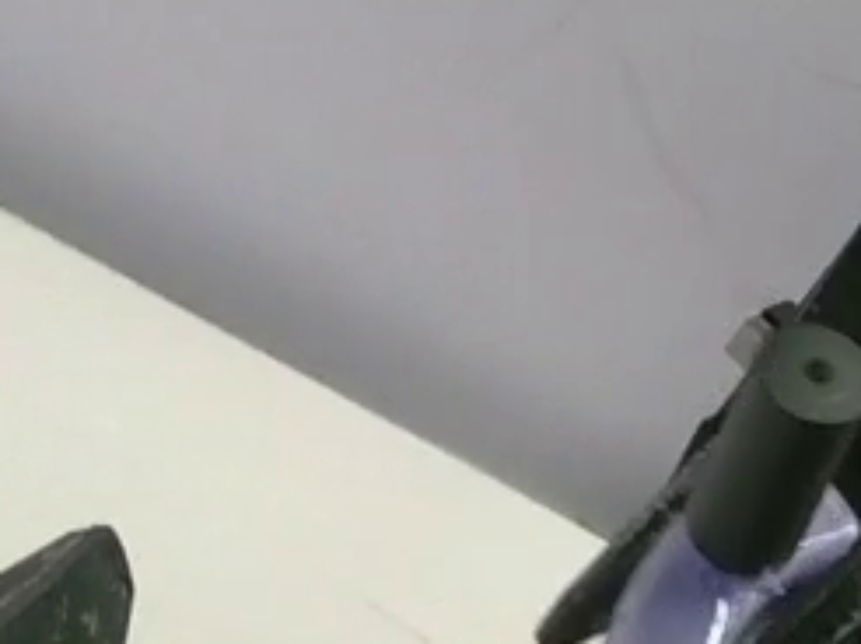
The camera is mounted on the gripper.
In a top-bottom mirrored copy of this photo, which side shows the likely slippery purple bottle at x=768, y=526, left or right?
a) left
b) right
b) right
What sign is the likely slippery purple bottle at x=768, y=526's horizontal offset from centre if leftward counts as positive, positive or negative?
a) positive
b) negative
b) negative
